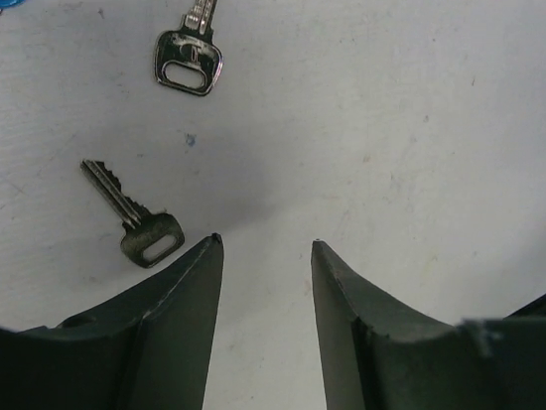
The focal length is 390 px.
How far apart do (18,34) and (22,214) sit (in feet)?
0.196

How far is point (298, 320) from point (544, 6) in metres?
0.233

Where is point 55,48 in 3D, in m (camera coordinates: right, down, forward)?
(-0.070, -0.050, 0.124)

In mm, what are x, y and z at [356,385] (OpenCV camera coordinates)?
(13, 29, 61)

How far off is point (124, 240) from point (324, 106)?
0.105m

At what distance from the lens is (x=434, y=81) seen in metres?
0.205

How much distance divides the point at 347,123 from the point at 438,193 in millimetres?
90

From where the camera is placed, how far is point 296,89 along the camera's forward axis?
0.169m

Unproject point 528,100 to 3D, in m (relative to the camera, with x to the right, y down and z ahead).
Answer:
(0.167, -0.068, 0.250)

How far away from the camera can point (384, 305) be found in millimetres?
85

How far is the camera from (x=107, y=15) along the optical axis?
0.416 ft

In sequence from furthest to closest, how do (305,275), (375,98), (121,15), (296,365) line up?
1. (296,365)
2. (305,275)
3. (375,98)
4. (121,15)

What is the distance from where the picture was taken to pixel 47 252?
146 millimetres

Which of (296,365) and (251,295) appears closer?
(251,295)

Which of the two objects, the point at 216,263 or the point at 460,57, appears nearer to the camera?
the point at 216,263

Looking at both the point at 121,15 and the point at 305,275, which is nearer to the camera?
the point at 121,15

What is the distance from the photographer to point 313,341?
23.6cm

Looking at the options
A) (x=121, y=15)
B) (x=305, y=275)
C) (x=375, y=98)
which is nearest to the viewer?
(x=121, y=15)

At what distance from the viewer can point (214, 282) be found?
13.4 cm

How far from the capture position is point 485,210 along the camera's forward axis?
10.75 inches

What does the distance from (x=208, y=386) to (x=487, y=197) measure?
0.718ft

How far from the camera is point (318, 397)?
0.859 ft

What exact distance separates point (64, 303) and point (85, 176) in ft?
0.176
